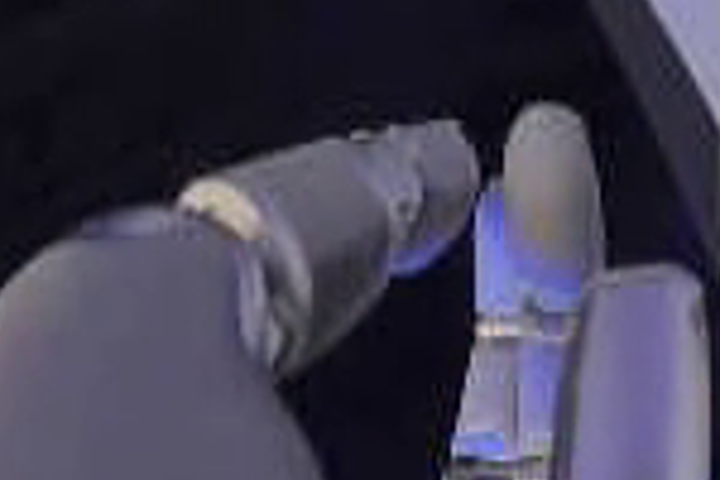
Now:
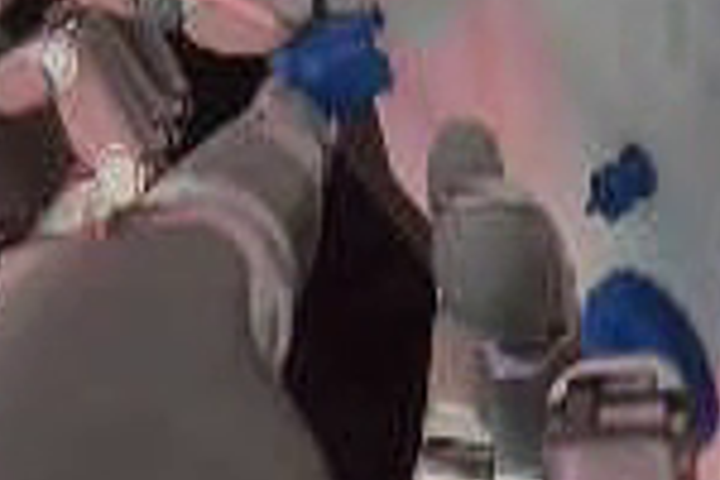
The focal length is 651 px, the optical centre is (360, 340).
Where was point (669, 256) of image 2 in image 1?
out of view
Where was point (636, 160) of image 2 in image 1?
out of view
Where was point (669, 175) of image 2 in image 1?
out of view
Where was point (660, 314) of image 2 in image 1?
out of view
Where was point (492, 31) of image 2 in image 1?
out of view
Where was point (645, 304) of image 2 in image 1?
out of view
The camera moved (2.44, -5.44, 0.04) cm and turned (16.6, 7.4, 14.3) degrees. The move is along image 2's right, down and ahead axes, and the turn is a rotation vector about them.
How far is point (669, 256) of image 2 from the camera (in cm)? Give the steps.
Match in image 1: out of view, so can't triangulate
Depth ≈ 18.6 cm
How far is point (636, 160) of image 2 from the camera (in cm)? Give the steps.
Match in image 1: out of view, so can't triangulate
Depth ≈ 17.3 cm
